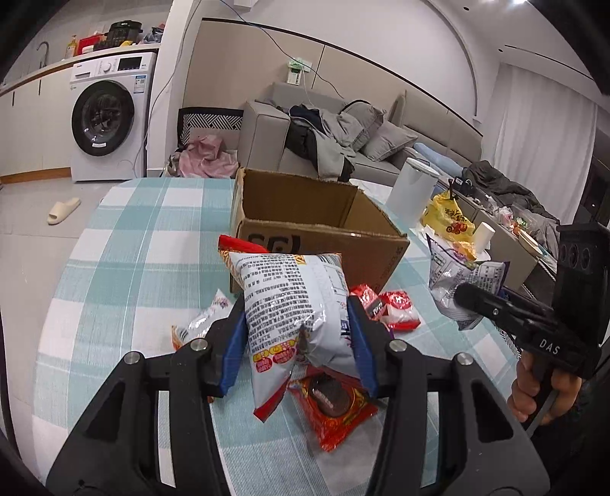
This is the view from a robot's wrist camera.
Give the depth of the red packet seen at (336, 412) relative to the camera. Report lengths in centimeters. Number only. 19.0
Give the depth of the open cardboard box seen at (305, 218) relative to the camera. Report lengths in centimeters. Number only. 47.4
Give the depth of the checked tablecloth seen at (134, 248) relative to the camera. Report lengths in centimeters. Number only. 33.6
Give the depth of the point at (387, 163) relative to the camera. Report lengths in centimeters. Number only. 214.7
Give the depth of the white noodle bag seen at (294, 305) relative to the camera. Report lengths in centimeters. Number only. 9.9
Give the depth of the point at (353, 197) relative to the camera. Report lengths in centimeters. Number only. 46.4
